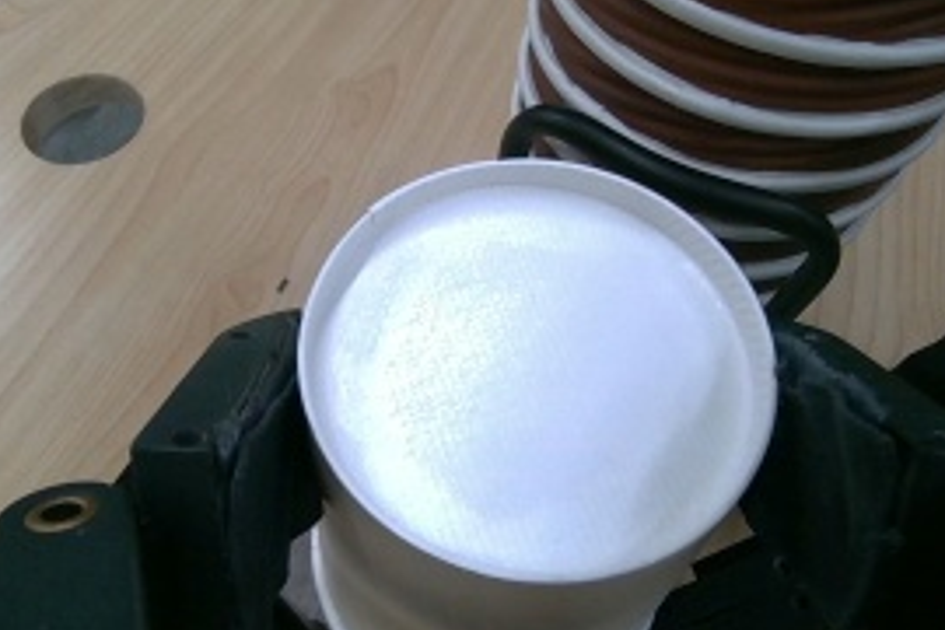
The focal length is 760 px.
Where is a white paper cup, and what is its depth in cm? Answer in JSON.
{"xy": [540, 351], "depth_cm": 9.2}
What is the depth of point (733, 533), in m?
0.234
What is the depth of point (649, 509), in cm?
8.2
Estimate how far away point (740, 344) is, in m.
0.092
